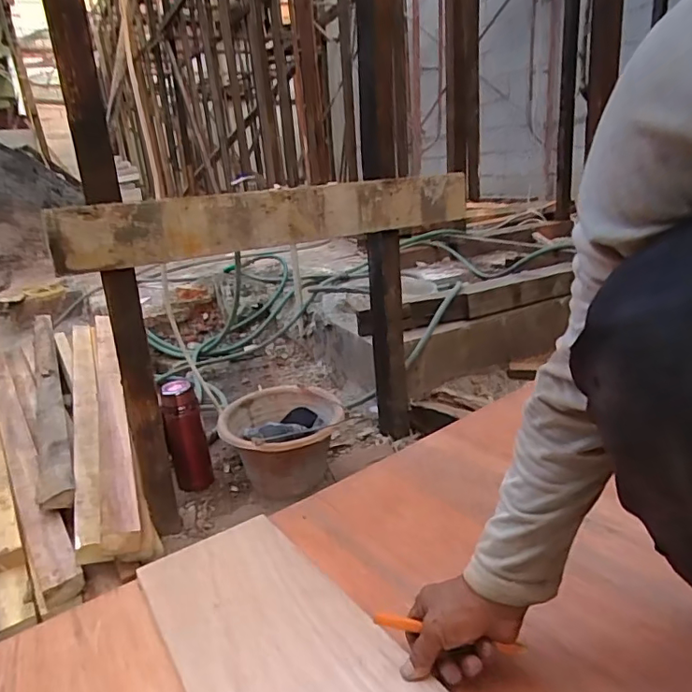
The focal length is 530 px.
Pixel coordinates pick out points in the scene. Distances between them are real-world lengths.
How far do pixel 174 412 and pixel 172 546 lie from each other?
0.824 ft

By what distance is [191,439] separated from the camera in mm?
1093

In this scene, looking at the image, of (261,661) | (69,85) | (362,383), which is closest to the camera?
(261,661)

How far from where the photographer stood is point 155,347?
1.885 m

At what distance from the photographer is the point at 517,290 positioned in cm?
149.2

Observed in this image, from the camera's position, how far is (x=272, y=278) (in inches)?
80.11

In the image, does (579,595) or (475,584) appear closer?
(475,584)

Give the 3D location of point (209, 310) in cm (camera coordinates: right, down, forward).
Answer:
(-51.8, -13.3, 201.3)

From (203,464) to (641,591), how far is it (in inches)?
32.36

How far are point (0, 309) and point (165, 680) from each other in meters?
2.363

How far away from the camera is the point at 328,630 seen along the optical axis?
1.949ft

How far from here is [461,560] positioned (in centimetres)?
65.8

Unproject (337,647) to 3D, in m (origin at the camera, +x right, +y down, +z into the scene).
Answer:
(-0.010, 0.323, 0.570)

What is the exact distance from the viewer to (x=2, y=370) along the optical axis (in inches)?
63.16

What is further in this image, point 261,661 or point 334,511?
point 334,511

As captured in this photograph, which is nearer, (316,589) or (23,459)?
(316,589)

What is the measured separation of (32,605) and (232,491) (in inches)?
15.93

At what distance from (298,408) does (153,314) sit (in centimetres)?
98.8

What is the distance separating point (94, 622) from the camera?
680 millimetres

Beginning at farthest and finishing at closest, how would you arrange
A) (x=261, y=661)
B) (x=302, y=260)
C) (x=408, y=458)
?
(x=302, y=260)
(x=408, y=458)
(x=261, y=661)

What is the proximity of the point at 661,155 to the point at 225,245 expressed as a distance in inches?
30.08

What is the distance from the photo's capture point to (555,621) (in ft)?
1.856

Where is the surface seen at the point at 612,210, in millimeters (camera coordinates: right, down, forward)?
(126, -64, 251)
